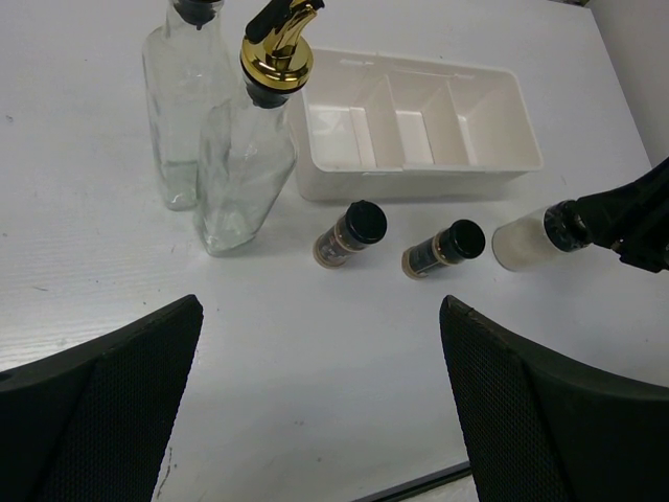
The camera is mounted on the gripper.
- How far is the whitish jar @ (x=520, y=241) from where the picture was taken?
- 50.2cm.
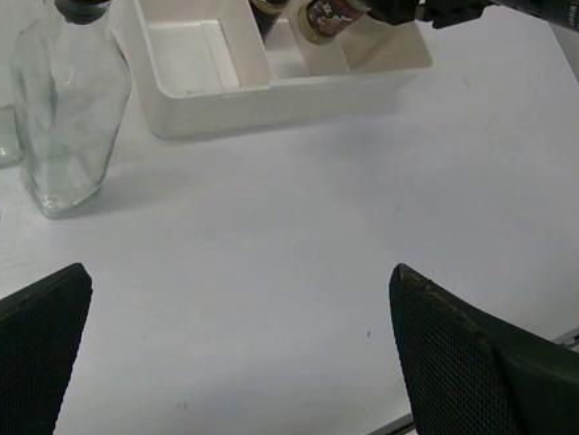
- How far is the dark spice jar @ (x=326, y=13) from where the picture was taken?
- 42.0cm.
